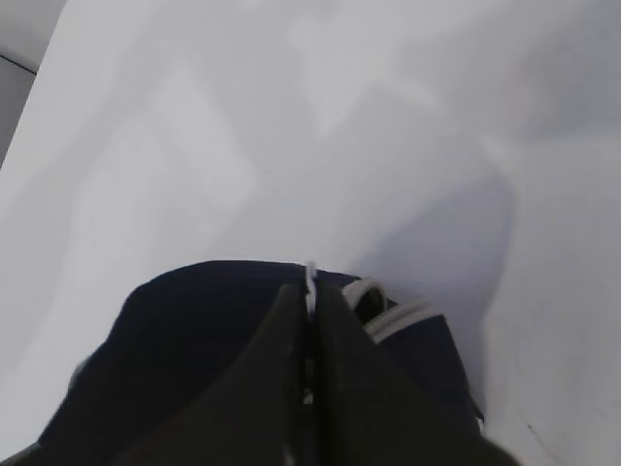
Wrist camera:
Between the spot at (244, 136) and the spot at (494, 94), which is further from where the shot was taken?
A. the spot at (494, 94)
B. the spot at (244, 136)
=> B
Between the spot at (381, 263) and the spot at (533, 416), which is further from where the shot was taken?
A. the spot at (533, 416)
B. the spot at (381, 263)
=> B
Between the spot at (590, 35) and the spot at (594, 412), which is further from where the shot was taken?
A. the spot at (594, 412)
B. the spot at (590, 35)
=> B
